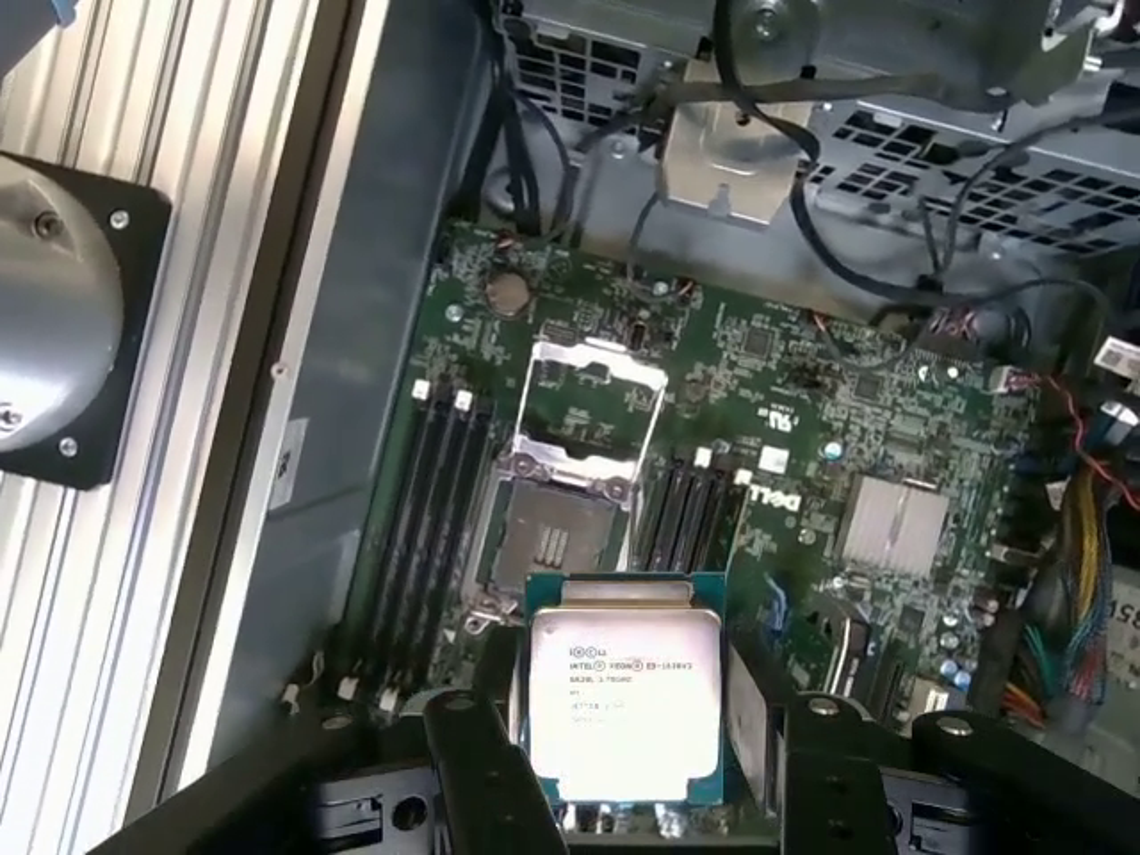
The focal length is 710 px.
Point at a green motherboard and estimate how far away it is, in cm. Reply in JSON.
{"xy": [841, 485], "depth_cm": 34.4}
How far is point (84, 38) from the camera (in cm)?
35.6
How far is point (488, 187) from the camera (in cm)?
35.5
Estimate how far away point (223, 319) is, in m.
0.36
